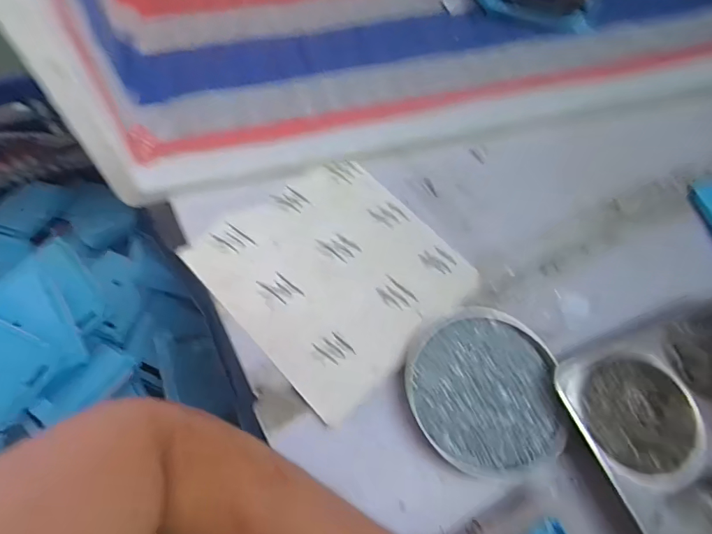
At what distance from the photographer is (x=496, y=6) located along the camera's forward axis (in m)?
0.587

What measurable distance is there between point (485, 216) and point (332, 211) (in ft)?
0.538

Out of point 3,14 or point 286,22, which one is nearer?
point 3,14

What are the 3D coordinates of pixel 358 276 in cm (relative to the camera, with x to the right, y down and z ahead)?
(0.2, 0.9, 44.5)

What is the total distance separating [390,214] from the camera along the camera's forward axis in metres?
0.472

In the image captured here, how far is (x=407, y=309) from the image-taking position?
42.9 centimetres

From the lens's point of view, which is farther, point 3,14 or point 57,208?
point 57,208

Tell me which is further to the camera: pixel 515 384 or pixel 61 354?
pixel 61 354

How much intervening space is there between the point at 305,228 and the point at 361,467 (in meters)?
0.230

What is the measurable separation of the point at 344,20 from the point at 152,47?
0.228m

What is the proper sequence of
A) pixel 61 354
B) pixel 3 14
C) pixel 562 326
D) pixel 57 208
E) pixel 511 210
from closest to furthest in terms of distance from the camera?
pixel 3 14, pixel 562 326, pixel 511 210, pixel 61 354, pixel 57 208

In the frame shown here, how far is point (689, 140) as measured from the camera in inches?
22.10

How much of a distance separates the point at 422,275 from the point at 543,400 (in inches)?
5.95

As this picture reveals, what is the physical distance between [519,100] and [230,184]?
34.5 cm

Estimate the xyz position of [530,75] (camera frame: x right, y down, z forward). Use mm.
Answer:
(205, -226, 553)

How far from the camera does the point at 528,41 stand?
580 millimetres

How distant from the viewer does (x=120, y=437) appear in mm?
245

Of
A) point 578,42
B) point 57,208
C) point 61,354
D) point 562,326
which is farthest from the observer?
point 57,208

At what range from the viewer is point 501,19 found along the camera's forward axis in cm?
59.1

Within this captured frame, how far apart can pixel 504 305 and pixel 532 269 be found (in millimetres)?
57

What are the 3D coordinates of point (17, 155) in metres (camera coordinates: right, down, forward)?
(-0.762, -0.251, 0.965)

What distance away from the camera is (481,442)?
0.389m

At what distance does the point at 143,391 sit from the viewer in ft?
2.250
